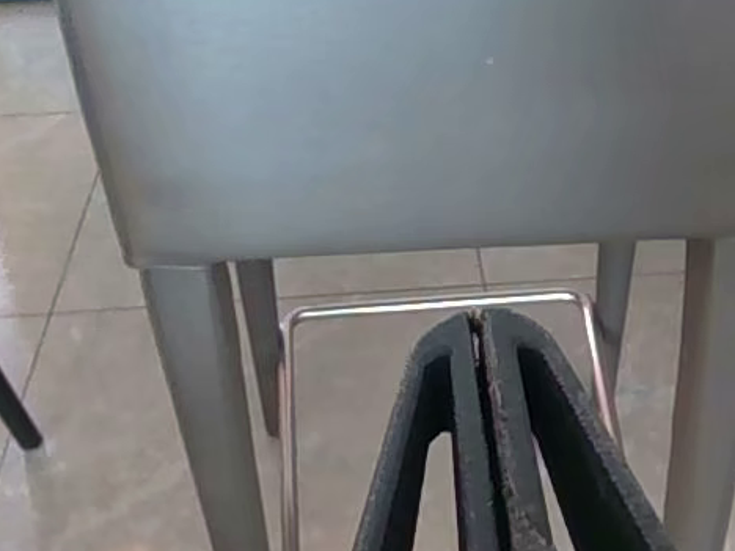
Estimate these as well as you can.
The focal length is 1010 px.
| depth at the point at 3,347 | 1.40 metres |
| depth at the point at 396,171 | 0.55 metres |
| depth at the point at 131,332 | 1.41 metres |
